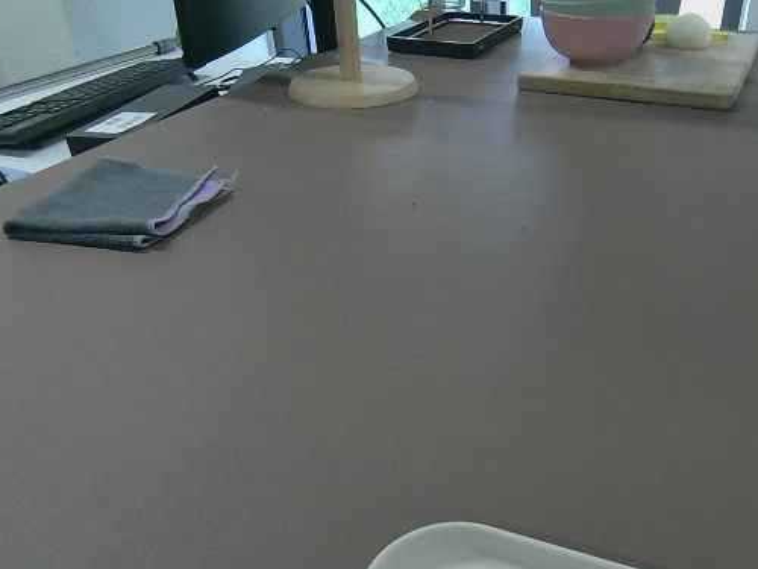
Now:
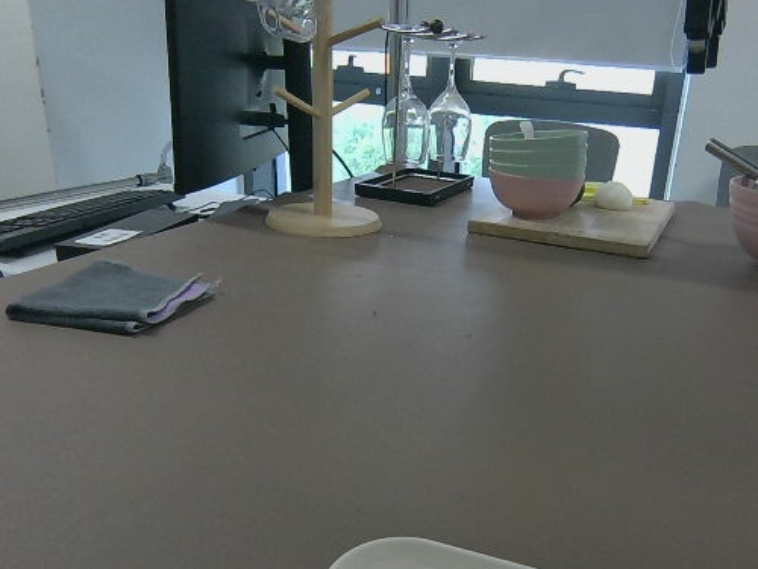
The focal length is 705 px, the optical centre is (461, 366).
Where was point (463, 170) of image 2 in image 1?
[509, 11]
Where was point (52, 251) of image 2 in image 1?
[64, 143]
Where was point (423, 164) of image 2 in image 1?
[464, 6]
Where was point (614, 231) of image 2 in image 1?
[692, 78]
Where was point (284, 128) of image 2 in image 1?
out of view
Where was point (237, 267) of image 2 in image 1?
[258, 152]
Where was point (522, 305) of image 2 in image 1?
[585, 180]
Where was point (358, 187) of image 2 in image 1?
[390, 41]
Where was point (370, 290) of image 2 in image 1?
[408, 171]
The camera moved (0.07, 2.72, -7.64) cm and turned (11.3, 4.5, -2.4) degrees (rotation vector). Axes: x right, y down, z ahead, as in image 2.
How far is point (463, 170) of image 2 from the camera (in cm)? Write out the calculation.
Match in image 1: (509, 11)
Lens distortion: small
With the camera's turn undone = (509, 11) rotated by (-11.3, -4.5, 2.4) degrees = (463, 173)
Shift in y = 173 - 170 = 3 px, too small to triangulate
Estimated depth ~ 125.0 cm
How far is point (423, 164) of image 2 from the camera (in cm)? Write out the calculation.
Match in image 1: (464, 6)
Lens distortion: small
With the camera's turn undone = (464, 6) rotated by (-11.3, -4.5, 2.4) degrees = (421, 166)
Shift in x = 421 - 423 = -2 px, too small to triangulate
Estimated depth ~ 125.7 cm
